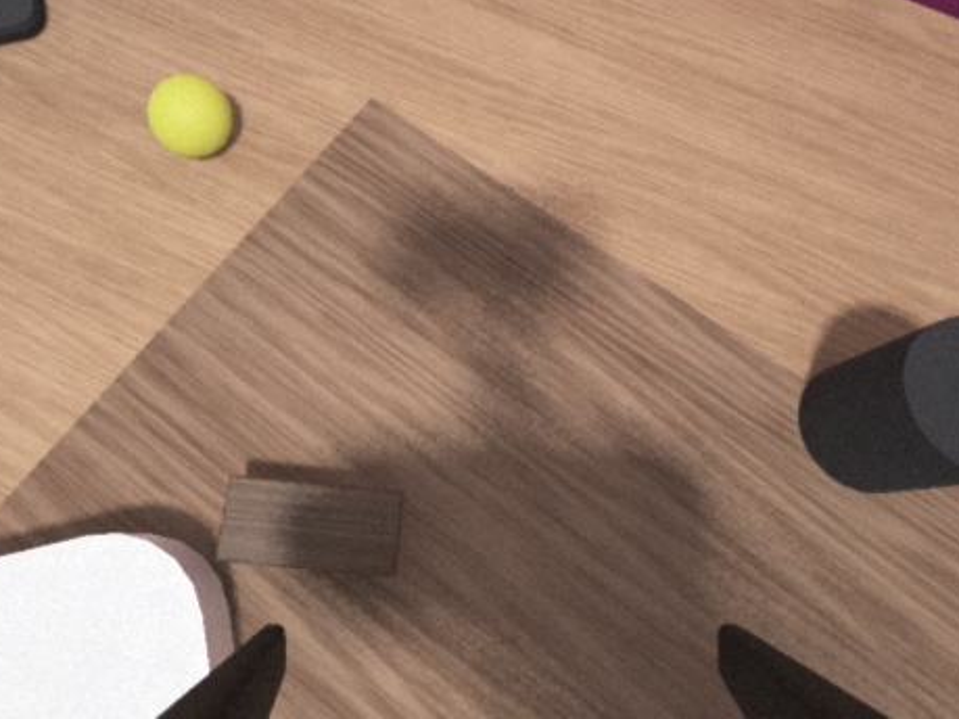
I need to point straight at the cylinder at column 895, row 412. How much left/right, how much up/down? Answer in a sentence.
The gripper is lined up with the cylinder at column 895, row 412 once it moves 11.8 cm to the right and 4.3 cm up.
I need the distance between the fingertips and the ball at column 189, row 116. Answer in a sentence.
The gap between the jaw tips and the ball at column 189, row 116 is about 20.7 cm.
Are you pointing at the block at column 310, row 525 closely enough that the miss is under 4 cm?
no
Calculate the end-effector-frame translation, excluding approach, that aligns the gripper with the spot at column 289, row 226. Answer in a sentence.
Pointing the fingers straight at the spot at column 289, row 226 calls for a shift of 7.4 cm to the left and 10.3 cm up.
